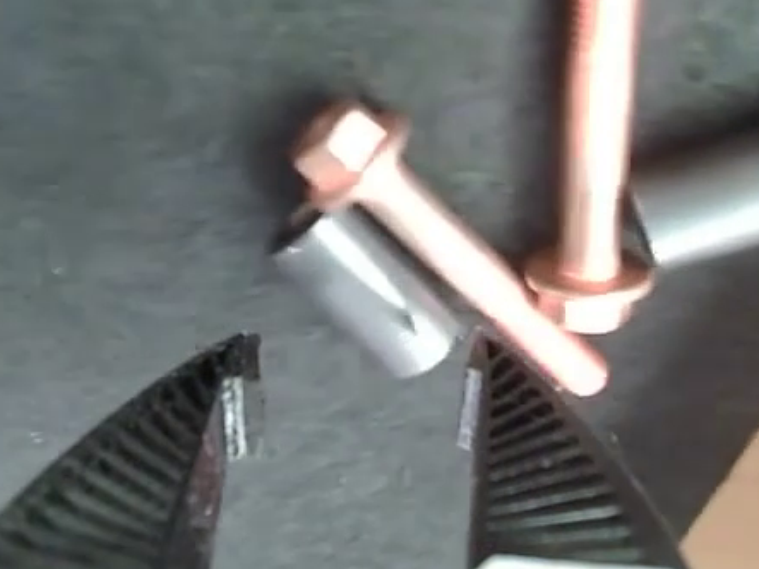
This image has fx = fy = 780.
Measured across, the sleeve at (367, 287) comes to 20 mm.
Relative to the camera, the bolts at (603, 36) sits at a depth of 135 mm.
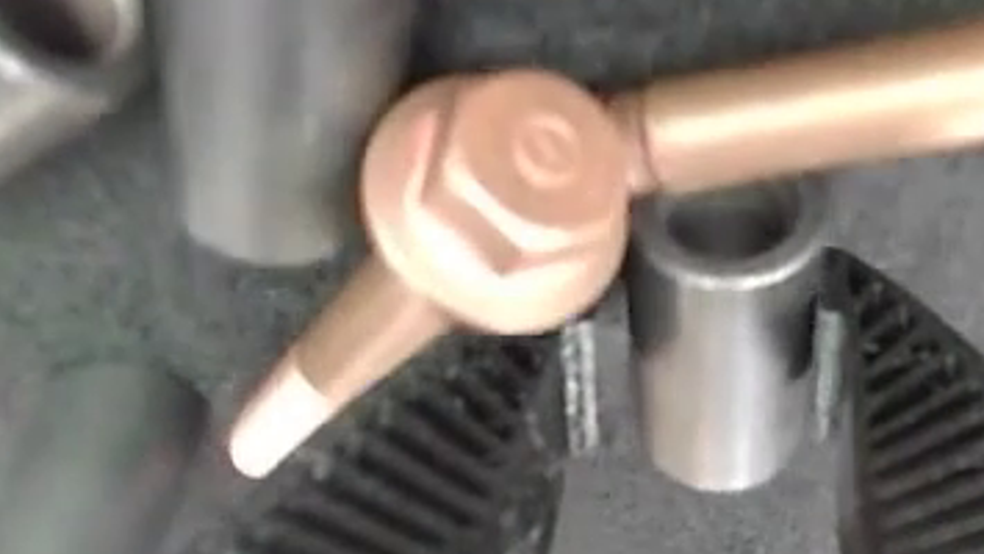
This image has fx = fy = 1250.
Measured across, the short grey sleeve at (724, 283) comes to 18 mm.
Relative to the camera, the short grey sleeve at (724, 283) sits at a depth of 112 mm.
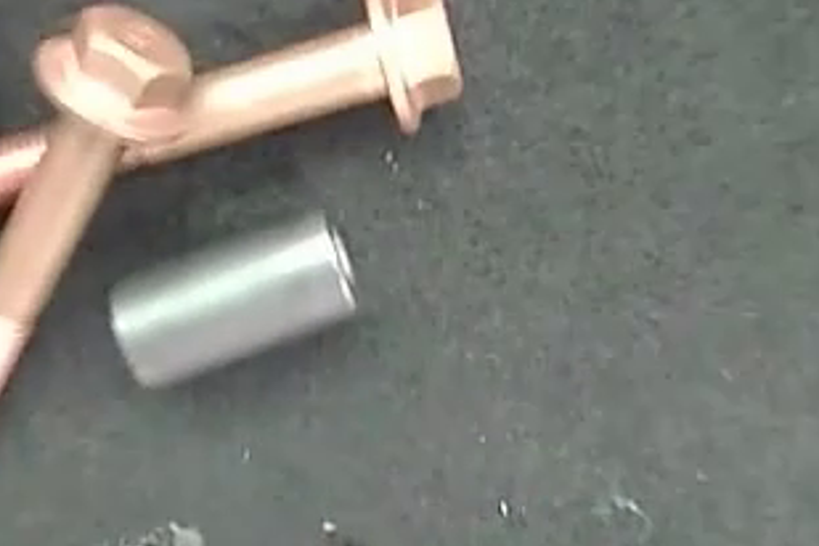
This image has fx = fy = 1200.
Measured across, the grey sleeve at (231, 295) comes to 18 mm.
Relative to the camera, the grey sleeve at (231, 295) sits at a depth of 185 mm.
